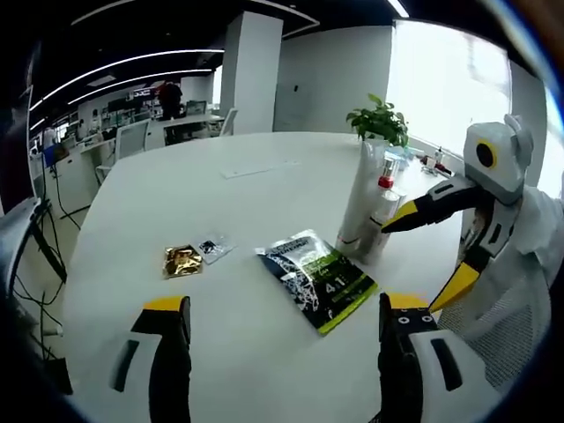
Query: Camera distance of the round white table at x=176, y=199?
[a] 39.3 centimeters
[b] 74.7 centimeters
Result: a
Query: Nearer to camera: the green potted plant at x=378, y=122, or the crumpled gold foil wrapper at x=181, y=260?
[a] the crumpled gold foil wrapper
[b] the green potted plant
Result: a
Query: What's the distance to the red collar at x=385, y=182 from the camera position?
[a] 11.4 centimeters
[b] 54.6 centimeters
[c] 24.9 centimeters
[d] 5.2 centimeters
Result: c
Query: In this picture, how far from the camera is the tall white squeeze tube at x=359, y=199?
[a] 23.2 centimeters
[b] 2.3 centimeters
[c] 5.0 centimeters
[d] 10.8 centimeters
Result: a
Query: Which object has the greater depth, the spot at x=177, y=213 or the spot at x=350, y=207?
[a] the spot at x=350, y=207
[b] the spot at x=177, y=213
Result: b
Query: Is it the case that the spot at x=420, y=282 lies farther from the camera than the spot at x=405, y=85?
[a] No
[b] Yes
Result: a
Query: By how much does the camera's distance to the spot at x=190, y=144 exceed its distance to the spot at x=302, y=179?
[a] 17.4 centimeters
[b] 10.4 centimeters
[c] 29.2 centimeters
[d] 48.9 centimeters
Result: c
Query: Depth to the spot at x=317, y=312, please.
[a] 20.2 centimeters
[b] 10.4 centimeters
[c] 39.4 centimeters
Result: a
